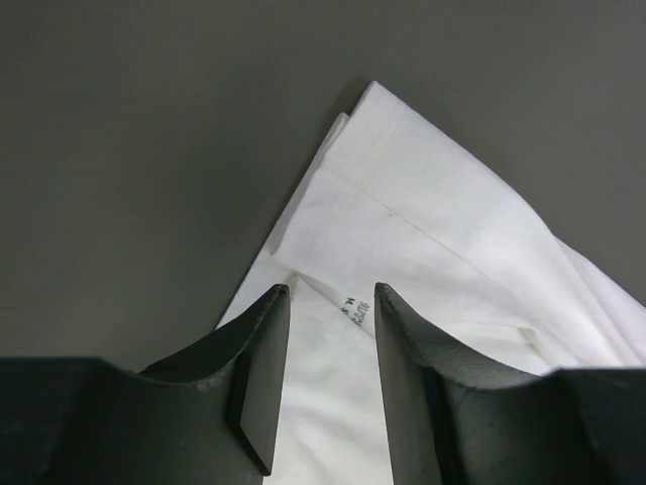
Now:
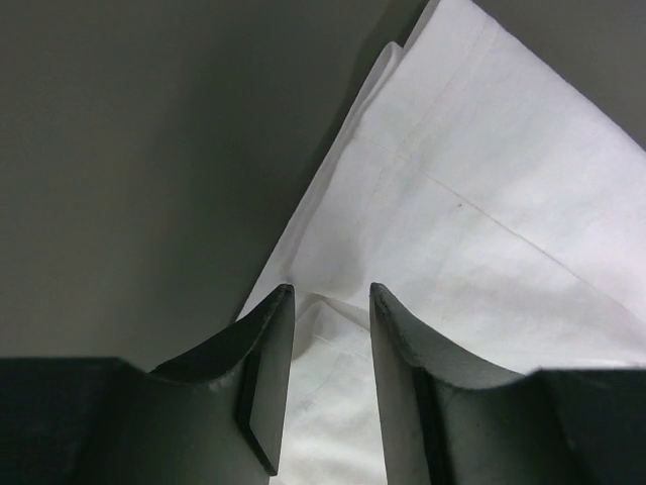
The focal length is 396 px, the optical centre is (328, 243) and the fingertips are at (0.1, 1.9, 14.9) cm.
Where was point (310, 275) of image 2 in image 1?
[290, 257]
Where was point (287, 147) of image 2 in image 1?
[277, 172]
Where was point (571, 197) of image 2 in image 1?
[465, 212]
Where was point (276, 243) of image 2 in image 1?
[266, 237]
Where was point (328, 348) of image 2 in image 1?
[302, 311]
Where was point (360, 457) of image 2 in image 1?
[326, 405]
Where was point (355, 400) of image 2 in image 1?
[322, 355]
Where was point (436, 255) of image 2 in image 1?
[377, 250]
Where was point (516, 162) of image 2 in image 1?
[425, 187]
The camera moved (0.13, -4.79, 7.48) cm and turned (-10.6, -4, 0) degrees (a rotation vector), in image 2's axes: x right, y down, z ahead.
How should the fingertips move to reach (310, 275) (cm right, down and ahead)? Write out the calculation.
Same point in image 1: (290, 257)
Lens distortion: small
Without the rotation = (290, 257) rotated by (10.6, 4, 0) degrees = (318, 183)
Disparity in y = 183 - 275 = -92 px
Pixels from centre = 183 - 243 = -60 px
Depth = (focal length * move down - pixels from centre * move ahead) / disparity = (396 * (-4.79) - (-60) * 7.48) / (-92) = (-1896.84 - (-448.8)) / (-92) = -1448.04 / (-92) = 15.7 cm
Right of the camera = (x - centre x) * depth / focal length = (310 - 328) * 15.7 / 396 = -0.7 cm
Down from the camera = (y - centre y) * depth / focal length = (275 - 243) * 15.7 / 396 = 1.3 cm
From the fingertips = (right, down, depth) - fingertips = (-0.7, 1.3, 15.7) - (0.1, 1.9, 14.9) = (-0.8, -0.6, 0.8) cm
Between the fingers? maybe
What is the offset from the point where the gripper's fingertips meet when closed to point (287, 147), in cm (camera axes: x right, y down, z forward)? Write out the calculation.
Same point in image 1: (277, 172)
Lens distortion: small
Without the rotation = (277, 172) rotated by (10.6, 4, 0) degrees = (303, 94)
Disparity in y = 94 - 147 = -53 px
Pixels from centre = 94 - 243 = -149 px
Depth = (focal length * move down - pixels from centre * move ahead) / disparity = (396 * (-4.79) - (-149) * 7.48) / (-53) = (-1896.84 - (-1114.52)) / (-53) = -782.32 / (-53) = 14.8 cm
Right of the camera = (x - centre x) * depth / focal length = (287 - 328) * 14.8 / 396 = -1.5 cm
Down from the camera = (y - centre y) * depth / focal length = (147 - 243) * 14.8 / 396 = -3.6 cm
From the fingertips = (right, down, depth) - fingertips = (-1.5, -3.6, 14.8) - (0.1, 1.9, 14.9) = (-1.6, -5.5, -0.1) cm
Between the fingers? no
